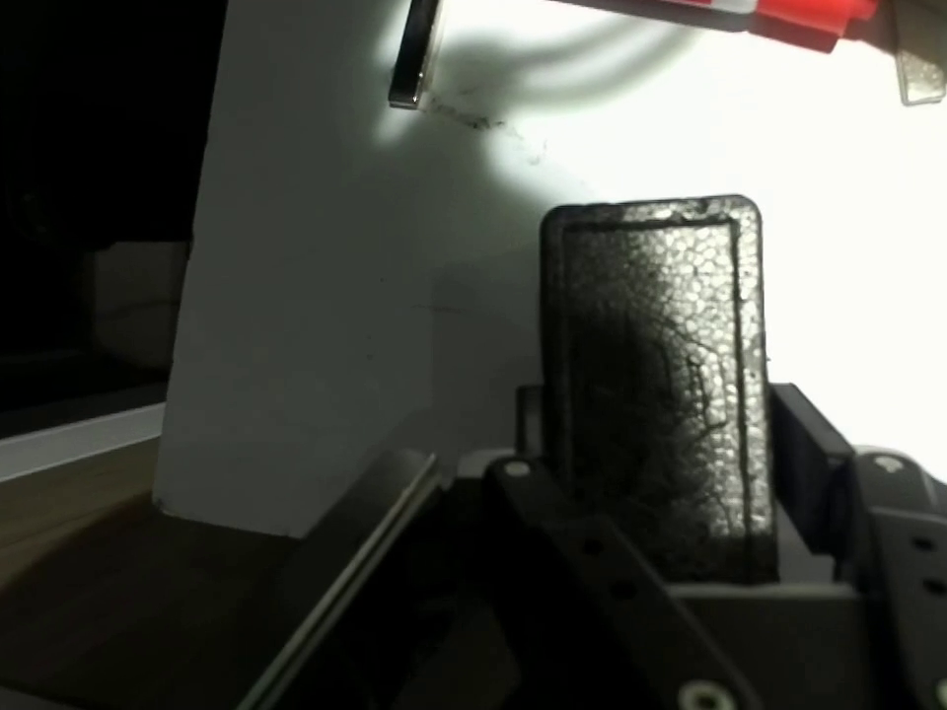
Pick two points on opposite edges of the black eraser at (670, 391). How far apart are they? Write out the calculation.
Actual span ≈ 4.5 cm
Endpoints: (543, 398), (768, 387)
Span in the image = √((768 - 543)² + (398 - 387)²) = 225 px
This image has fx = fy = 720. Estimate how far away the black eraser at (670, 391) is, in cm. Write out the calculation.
Distance = focal length · actual span / span in the image = 720 · 4.5 / 225 = 14.4 cm
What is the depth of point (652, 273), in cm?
15.2
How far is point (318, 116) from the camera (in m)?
0.229
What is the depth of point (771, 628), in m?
0.087
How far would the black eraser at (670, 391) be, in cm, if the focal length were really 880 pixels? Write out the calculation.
Distance = focal length · actual span / span in the image = 880 · 4.5 / 225 = 17.6 cm
